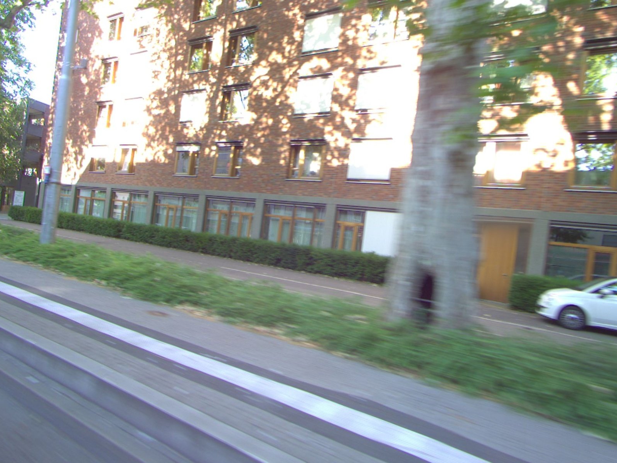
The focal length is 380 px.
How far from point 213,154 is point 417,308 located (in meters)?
19.1

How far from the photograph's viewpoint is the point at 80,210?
92.5 ft

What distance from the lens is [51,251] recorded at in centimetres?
783

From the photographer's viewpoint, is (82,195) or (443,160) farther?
(82,195)

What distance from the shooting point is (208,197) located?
21588 millimetres

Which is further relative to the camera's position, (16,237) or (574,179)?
(574,179)

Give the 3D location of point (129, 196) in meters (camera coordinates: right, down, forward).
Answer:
(-12.01, -2.24, 25.16)

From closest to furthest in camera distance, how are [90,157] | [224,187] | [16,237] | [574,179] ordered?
[16,237], [574,179], [224,187], [90,157]

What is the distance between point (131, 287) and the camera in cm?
619

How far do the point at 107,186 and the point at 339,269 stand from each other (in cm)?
1932

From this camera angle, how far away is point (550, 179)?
13.7m

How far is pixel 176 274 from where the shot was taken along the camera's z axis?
6759 millimetres

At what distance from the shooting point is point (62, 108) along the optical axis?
869 cm

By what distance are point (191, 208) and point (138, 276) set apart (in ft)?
54.5

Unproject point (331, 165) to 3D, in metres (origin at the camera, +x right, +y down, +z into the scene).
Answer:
(1.05, -2.94, 17.90)

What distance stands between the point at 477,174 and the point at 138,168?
79.4 feet

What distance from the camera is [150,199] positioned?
23873 millimetres

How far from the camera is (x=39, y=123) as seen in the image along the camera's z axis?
46.6 meters

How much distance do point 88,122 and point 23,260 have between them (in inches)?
942

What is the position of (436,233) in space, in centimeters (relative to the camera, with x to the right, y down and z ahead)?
(144, 2, 433)

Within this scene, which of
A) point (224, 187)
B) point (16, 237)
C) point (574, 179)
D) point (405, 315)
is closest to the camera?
point (405, 315)

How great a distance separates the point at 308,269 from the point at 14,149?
136 feet

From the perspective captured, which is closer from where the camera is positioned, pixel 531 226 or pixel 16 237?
pixel 16 237
